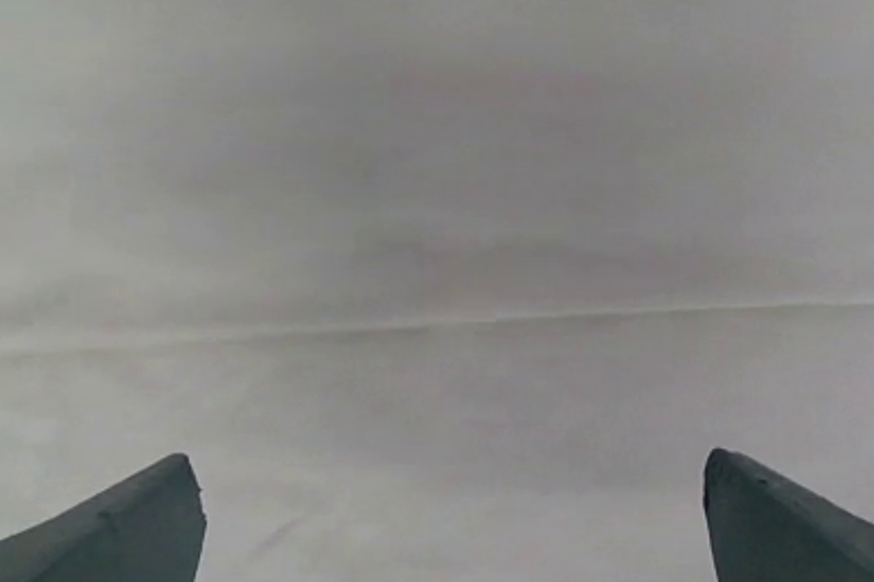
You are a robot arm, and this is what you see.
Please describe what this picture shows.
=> The picture shows a plain, pale grey surface resembling fabric with a crease running across it, and two dark gripper fingers at the lower corners.
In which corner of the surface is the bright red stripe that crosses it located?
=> There is no bright red stripe; the line crossing the surface is a pale crease.
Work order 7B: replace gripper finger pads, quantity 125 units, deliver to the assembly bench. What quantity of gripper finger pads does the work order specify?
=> 125 units
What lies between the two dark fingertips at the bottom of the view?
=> Only the pale, fabric-like surface.
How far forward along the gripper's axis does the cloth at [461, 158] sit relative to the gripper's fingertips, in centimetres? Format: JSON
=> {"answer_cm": 10.1}
